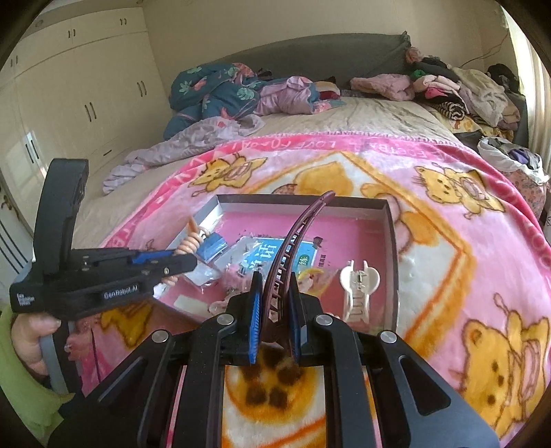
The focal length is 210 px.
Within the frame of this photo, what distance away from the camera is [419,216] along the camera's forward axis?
28.4 centimetres

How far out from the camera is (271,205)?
14.16 inches

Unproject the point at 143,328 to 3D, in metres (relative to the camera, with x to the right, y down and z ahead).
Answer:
(-0.183, 0.144, 0.231)

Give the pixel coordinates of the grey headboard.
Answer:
[309,55]

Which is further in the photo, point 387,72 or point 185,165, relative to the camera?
point 387,72

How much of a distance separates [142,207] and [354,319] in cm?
58.1

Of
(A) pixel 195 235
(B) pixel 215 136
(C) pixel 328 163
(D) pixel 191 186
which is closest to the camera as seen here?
(A) pixel 195 235

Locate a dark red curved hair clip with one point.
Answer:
[295, 241]

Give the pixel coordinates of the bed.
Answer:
[344, 117]

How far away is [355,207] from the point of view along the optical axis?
30.6 centimetres

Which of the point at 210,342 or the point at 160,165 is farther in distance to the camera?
the point at 160,165

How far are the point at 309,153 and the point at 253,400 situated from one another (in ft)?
1.778

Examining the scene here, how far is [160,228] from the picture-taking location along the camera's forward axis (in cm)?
40.9

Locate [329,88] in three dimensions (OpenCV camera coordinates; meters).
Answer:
(0.444, -1.097, 1.388)

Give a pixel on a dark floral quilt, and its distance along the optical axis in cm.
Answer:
[213, 93], 109.9 cm

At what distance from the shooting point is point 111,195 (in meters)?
0.812

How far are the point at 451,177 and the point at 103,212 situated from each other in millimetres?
1149

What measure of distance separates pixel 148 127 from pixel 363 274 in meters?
2.866

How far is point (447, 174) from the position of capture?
0.360 m

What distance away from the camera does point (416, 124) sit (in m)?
0.672

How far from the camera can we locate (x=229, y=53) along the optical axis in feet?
5.610
